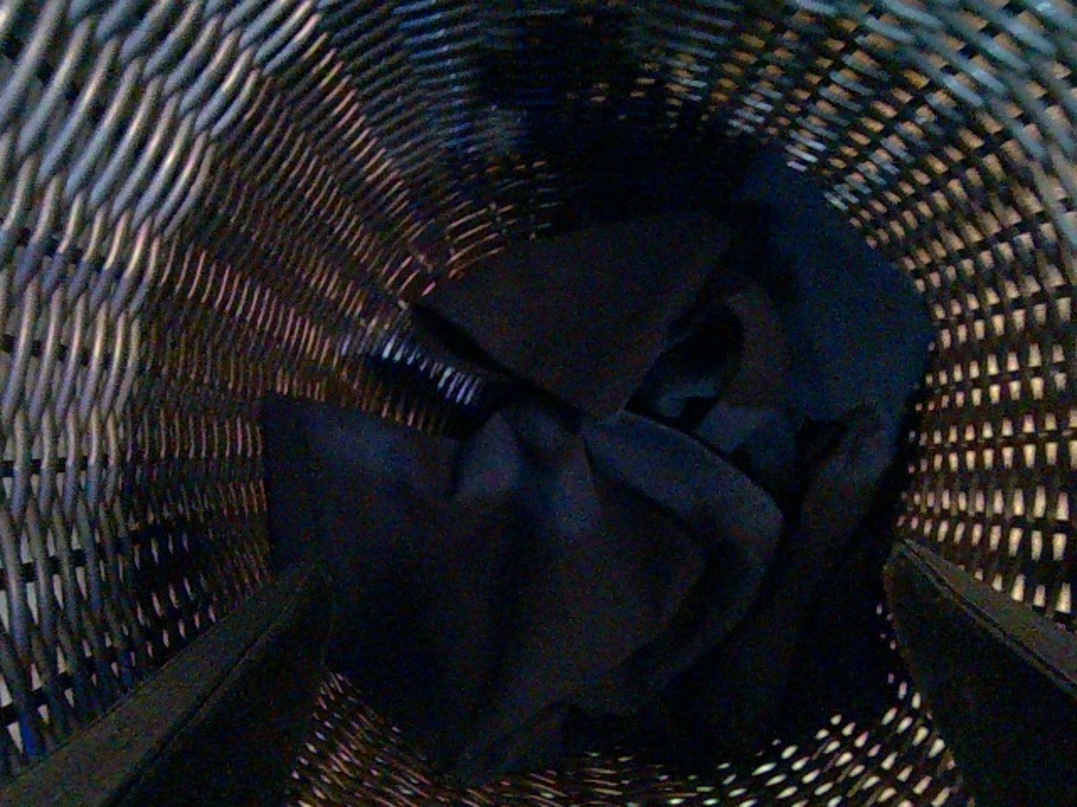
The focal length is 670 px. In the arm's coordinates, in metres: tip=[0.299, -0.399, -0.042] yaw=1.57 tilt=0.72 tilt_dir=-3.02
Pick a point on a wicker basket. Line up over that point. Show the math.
Wicker basket: pixel (153, 253)
Going straight down, the gripper lands at: (601, 546)
Gap right in the image ≈ -0.148 m
Gap up in the image ≈ 0.096 m
Image right, in the arm's axes = (cos(yaw), sin(yaw)) = (cos(1.57), sin(1.57)) = (0.001, 1.000)
Image up, in the arm's axes = (-sin(yaw), cos(yaw)) = (-1.000, 0.001)
Move = gap right × image right + gap up × image up = -0.148 × (0.001, 1.000) + 0.096 × (-1.000, 0.001) = (-0.096, -0.148) m
New position = tip + move = (0.299, -0.399) + (-0.096, -0.148) = (0.203, -0.547) m
Distance to move = √((-0.096)² + (-0.148)²) = 0.176 m
Lined up before the move (within 0.02 m)? 0.176 ≥ 0.02, so no
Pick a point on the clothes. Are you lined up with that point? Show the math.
Clothes: pixel (589, 506)
Going straight down, the gripper lands at: (601, 546)
Gap right in the image ≈ -0.004 m
Gap up in the image ≈ 0.016 m
Image right, in the arm's axes = (cos(yaw), sin(yaw)) = (cos(1.57), sin(1.57)) = (0.001, 1.000)
Image up, in the arm's axes = (-sin(yaw), cos(yaw)) = (-1.000, 0.001)
Move = gap right × image right + gap up × image up = -0.004 × (0.001, 1.000) + 0.016 × (-1.000, 0.001) = (-0.016, -0.004) m
New position = tip + move = (0.299, -0.399) + (-0.016, -0.004) = (0.283, -0.403) m
Distance to move = √((-0.016)² + (-0.004)²) = 0.016 m
Lined up (within 0.02 m)? 0.016 < 0.02, so yes
